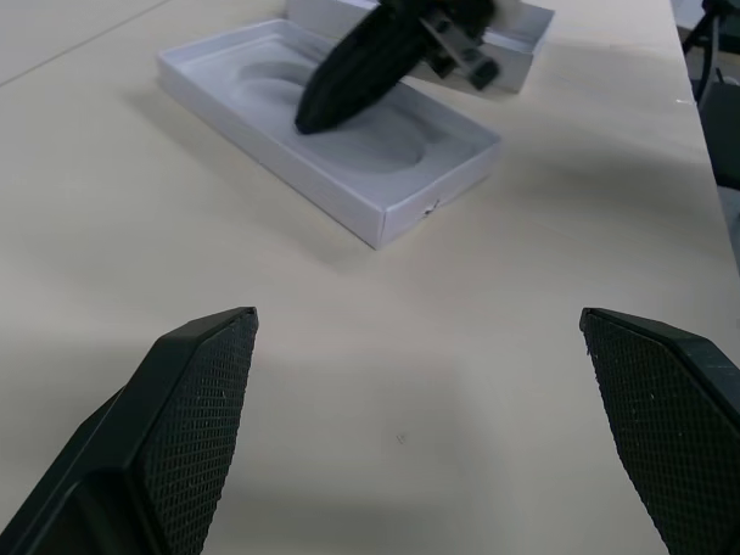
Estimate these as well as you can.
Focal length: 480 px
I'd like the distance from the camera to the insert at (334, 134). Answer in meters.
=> around 0.243 meters
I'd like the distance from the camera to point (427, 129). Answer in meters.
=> around 0.251 meters
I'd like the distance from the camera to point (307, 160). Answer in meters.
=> around 0.207 meters
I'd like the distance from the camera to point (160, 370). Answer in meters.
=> around 0.068 meters
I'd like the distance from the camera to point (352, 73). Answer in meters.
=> around 0.230 meters
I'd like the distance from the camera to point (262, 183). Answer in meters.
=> around 0.218 meters
